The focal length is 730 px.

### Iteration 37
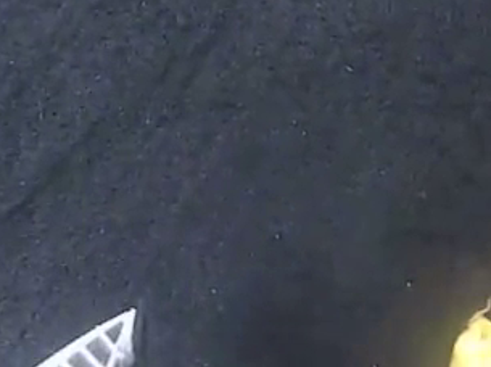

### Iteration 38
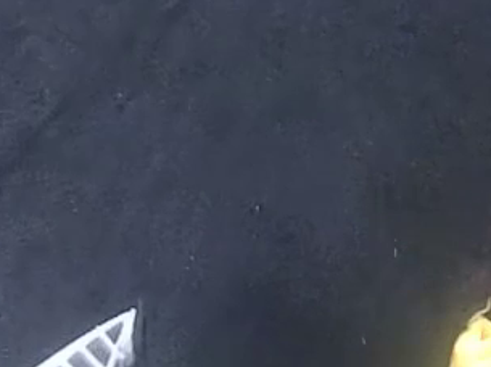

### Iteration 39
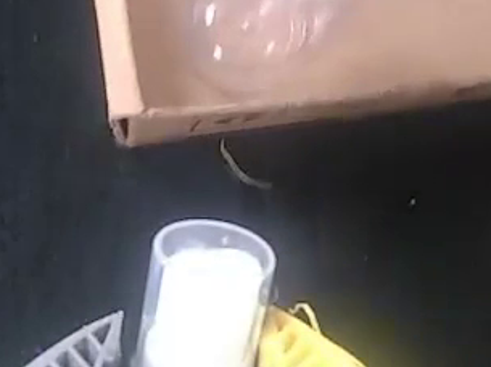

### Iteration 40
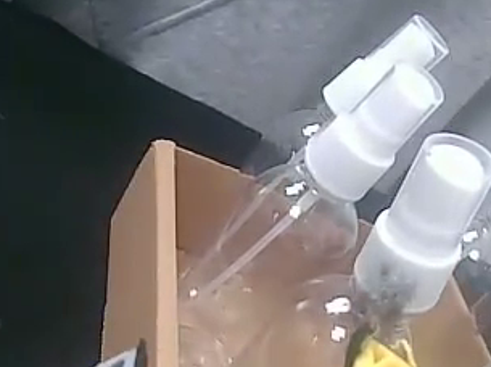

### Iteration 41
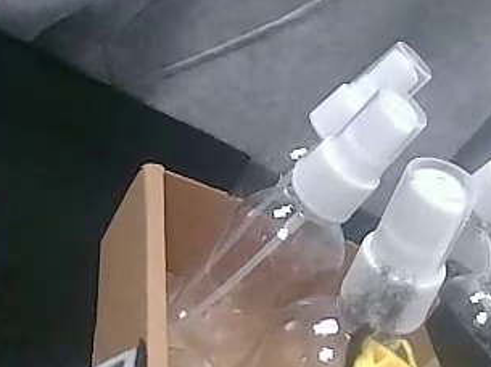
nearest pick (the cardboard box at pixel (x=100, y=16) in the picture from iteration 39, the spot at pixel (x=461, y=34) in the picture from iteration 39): The cardboard box at pixel (x=100, y=16) in the picture from iteration 39.
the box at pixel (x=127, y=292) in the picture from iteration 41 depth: 0.244 m.
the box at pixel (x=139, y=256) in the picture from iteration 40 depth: 0.247 m.
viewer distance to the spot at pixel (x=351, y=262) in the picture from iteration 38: 0.199 m.
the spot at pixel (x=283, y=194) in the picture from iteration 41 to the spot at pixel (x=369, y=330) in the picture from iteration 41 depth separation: 0.053 m.
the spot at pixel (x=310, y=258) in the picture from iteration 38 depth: 0.197 m.
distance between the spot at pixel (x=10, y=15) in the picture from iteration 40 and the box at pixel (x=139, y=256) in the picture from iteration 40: 0.220 m.
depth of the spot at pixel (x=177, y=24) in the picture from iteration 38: 0.200 m.
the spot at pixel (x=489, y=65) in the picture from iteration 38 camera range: 0.214 m.
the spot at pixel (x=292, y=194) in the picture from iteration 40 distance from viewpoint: 0.231 m.
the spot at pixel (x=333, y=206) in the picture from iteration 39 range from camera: 0.236 m.
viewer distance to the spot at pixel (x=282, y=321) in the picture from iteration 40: 0.196 m.
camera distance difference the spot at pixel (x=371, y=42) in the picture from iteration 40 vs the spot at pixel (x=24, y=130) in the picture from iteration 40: 0.060 m.
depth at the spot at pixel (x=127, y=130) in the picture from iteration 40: 0.383 m.
